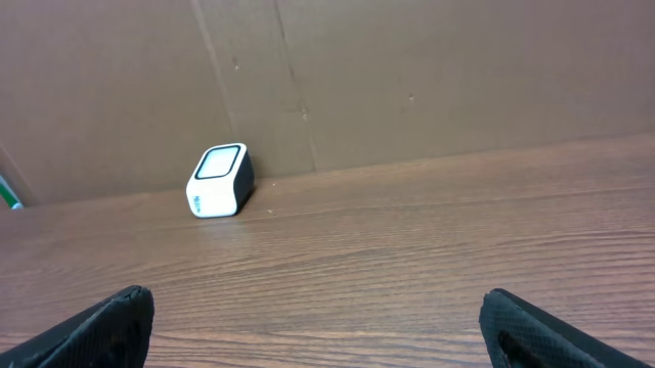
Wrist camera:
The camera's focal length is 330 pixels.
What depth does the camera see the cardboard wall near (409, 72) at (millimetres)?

About 554 mm

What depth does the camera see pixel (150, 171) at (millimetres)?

About 745 mm

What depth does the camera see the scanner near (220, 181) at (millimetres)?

About 551 mm

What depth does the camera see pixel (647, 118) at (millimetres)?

About 524 mm

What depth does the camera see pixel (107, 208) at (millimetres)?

About 715 mm

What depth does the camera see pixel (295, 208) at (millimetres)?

About 543 mm

